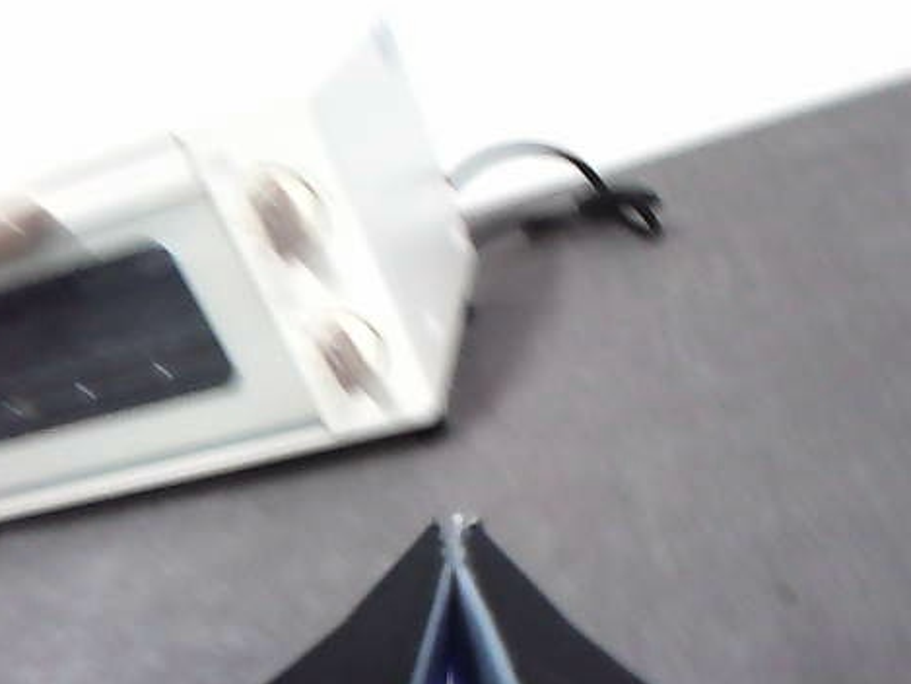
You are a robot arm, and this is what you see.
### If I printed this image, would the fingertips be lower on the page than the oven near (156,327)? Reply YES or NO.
YES.

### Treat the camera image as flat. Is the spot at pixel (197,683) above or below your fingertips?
The spot at pixel (197,683) appears below the fingertips in the camera image.

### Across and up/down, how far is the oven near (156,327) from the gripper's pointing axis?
To line the gripper up with the oven near (156,327) in its own frame, it should move 157 mm to the left and 70 mm down.

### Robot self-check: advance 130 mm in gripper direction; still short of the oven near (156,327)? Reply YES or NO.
YES.

